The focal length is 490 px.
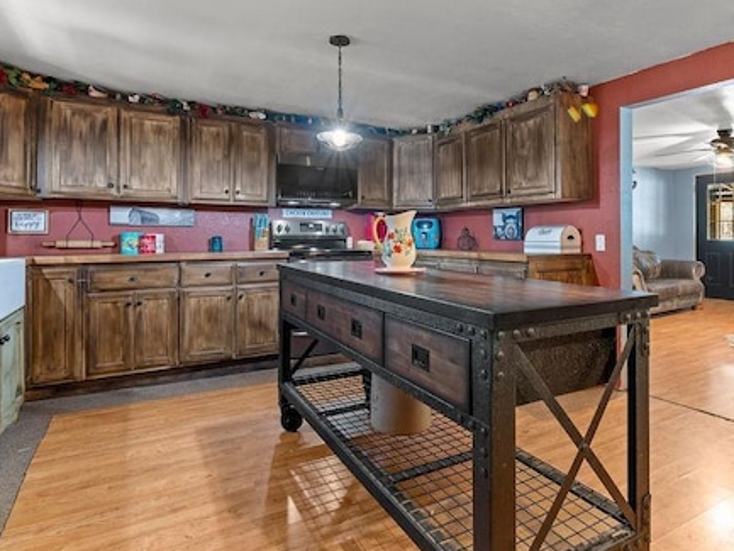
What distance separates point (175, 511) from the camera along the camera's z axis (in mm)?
2077

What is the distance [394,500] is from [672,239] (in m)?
8.74

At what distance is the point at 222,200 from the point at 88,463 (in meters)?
2.33

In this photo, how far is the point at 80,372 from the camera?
358cm

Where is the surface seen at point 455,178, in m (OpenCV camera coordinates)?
(0.86, -0.94, 4.59)

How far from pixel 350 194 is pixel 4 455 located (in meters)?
3.19

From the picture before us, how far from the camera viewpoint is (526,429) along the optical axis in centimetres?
276

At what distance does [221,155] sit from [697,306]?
263 inches

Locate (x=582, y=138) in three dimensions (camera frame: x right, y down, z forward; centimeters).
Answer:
(164, -104, 351)

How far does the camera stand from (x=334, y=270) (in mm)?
2238

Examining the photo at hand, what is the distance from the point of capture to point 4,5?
2.48 m

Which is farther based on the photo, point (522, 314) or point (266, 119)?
point (266, 119)

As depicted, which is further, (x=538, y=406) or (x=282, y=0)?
(x=538, y=406)

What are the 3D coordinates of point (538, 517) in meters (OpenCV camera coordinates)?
(0.65, 0.91, 1.83)

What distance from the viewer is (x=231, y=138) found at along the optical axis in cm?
426

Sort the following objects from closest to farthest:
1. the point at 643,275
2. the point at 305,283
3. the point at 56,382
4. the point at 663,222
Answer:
1. the point at 305,283
2. the point at 56,382
3. the point at 643,275
4. the point at 663,222

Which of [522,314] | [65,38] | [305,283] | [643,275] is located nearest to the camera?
[522,314]

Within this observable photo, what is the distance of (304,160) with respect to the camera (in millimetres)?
4514

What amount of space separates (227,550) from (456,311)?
4.18 feet

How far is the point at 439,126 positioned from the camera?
480 cm

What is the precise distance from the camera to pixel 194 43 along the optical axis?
2.89 m

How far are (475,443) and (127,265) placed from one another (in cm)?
323
